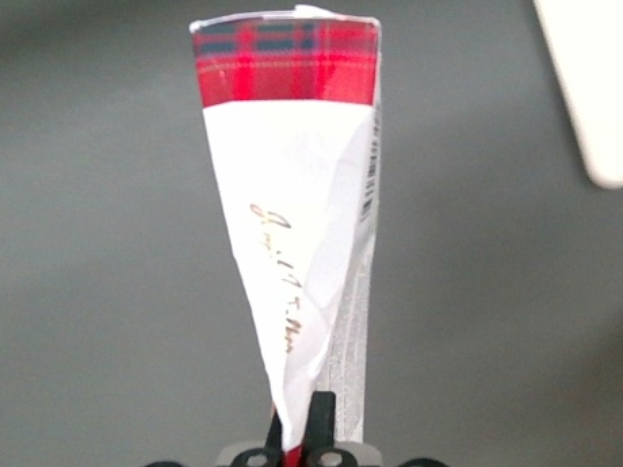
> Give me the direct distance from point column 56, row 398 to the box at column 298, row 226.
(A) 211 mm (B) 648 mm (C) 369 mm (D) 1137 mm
(B) 648 mm
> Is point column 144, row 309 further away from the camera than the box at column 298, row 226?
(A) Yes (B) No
(A) Yes
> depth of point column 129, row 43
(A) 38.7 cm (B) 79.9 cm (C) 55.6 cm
(C) 55.6 cm
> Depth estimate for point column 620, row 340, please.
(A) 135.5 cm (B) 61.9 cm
(B) 61.9 cm
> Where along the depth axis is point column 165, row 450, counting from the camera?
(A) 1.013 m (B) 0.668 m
(B) 0.668 m
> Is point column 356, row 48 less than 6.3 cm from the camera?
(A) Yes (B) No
(B) No
